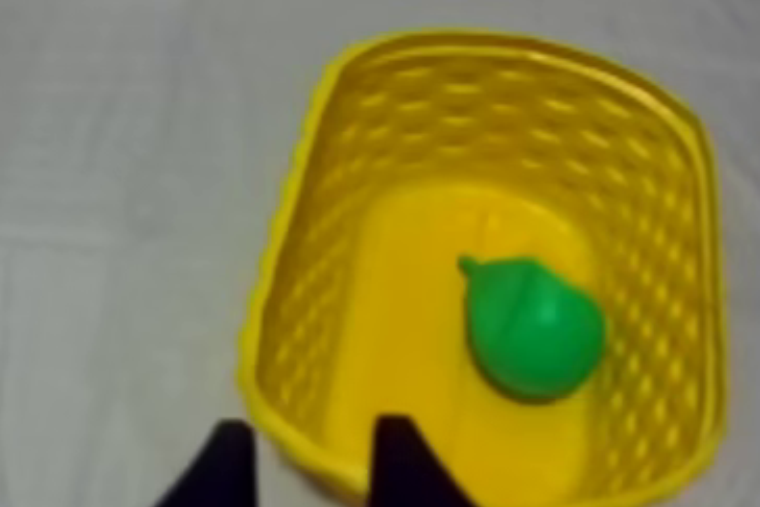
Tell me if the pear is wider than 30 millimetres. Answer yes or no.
Yes
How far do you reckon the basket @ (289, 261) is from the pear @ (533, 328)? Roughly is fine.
105 millimetres
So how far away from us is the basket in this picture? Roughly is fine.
317 millimetres
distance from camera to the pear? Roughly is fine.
333 millimetres
